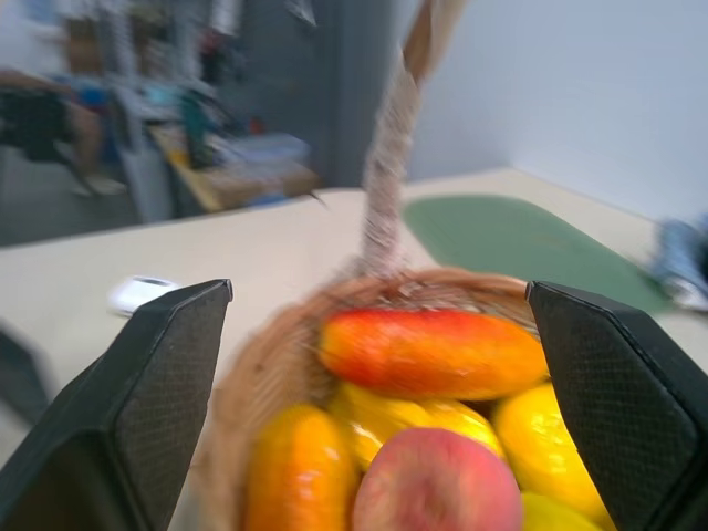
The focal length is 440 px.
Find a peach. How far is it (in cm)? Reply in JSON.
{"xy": [437, 481], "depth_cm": 15.2}
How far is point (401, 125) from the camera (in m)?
0.188
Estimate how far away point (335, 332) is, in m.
0.214
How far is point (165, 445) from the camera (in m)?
0.066
